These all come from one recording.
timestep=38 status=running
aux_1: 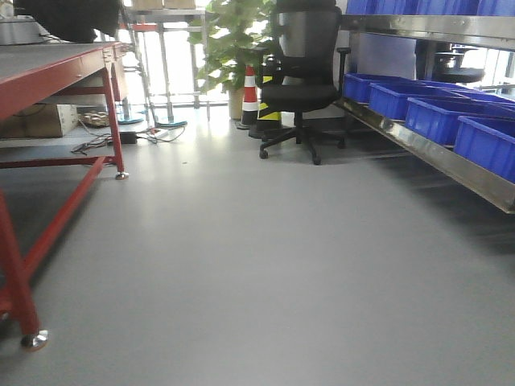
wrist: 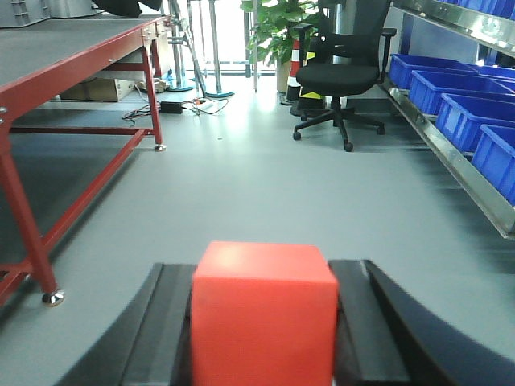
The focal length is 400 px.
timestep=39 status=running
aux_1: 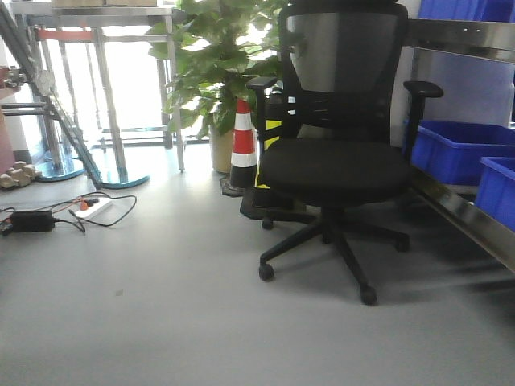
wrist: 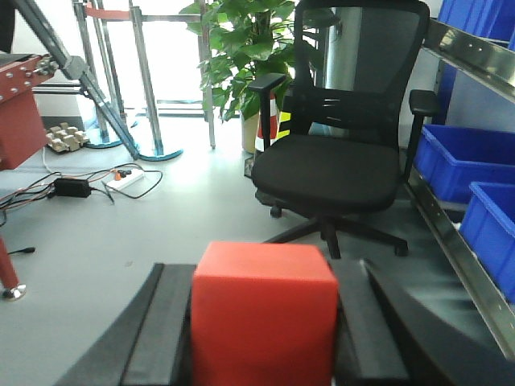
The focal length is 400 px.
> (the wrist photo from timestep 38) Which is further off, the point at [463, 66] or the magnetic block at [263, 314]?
The point at [463, 66], I'd say.
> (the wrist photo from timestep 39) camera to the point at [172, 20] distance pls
Somewhere near 2.23 m.
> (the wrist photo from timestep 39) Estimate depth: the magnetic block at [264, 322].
Estimated at 0.08 m.
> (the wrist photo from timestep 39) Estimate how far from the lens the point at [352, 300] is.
About 0.09 m.
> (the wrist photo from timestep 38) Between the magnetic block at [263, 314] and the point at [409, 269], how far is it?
Close to 1.63 m.
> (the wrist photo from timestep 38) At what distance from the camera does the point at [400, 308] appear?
The camera is 0.08 m from the point at [400, 308].
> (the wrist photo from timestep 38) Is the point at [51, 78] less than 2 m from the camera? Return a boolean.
true
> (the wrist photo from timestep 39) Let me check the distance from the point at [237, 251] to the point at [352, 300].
My estimate is 0.03 m.
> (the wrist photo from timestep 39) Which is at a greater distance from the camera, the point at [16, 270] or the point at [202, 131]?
The point at [202, 131], it's more distant.
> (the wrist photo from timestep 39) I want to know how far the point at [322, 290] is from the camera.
It's roughly 0.08 m from the lens.
